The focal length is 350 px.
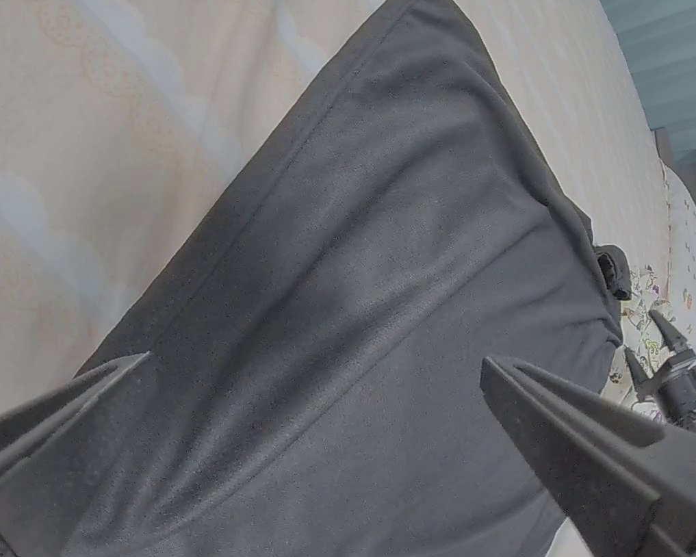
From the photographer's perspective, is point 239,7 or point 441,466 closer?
point 239,7

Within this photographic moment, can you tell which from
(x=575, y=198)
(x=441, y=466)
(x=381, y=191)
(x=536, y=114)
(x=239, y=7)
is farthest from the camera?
(x=575, y=198)

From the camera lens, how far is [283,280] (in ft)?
0.494

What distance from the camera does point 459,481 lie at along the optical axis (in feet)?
0.819

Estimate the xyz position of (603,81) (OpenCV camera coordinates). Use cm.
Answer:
(53.3, -36.2, 56.3)

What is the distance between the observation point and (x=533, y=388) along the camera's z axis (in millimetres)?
81

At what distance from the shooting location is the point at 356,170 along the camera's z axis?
170mm

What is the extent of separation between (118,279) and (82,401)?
0.058 meters

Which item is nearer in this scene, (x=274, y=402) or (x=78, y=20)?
(x=78, y=20)

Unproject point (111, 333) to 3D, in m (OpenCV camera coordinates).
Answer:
(-0.082, 0.023, 0.112)

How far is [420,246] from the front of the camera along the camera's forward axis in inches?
7.85

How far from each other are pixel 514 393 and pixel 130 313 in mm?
122

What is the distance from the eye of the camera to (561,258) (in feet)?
1.129

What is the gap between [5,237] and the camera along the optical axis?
0.086 meters

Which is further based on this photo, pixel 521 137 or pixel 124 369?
pixel 521 137

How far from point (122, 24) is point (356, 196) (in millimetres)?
130

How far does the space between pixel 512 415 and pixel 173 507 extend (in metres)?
0.130

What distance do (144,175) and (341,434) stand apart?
14.8cm

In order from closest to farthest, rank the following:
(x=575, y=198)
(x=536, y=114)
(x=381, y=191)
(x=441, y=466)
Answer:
(x=381, y=191) → (x=441, y=466) → (x=536, y=114) → (x=575, y=198)

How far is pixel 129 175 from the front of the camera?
4.35 inches

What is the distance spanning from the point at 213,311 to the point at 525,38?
0.413 meters

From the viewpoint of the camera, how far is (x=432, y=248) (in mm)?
206

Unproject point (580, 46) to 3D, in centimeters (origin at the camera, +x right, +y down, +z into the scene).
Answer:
(42.1, -37.5, 47.4)
